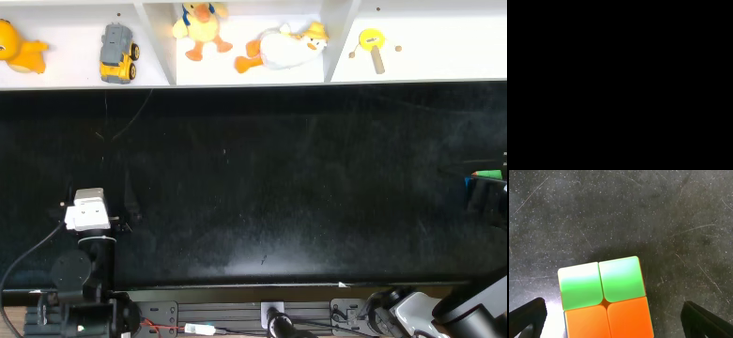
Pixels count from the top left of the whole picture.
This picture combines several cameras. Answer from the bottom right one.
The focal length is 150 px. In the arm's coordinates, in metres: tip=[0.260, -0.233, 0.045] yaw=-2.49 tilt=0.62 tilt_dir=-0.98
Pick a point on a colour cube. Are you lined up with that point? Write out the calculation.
Colour cube: at (602, 297)
Going straight down, the gripper lands at: (614, 302)
Error right in the picture: about -0.008 m
Error up in the picture: about 0.005 m
Picture right, in the arm's axes = (cos(yaw), sin(yaw)) = (cos(-2.49), sin(-2.49)) = (-0.795, -0.606)
Picture up, in the arm's axes = (-sin(yaw), cos(yaw)) = (0.606, -0.795)
Move = error right * picture right + error up * picture up = -0.008 * (-0.795, -0.606) + 0.005 * (0.606, -0.795) = (0.009, 0.001) m
Target = tip + move = (0.260, -0.233) + (0.009, 0.001) = (0.269, -0.232) m
Length of the move = sqrt(0.009^2 + 0.001^2) = 0.009 m
Lined up (within 0.02 m)? 0.009 < 0.02, so yes
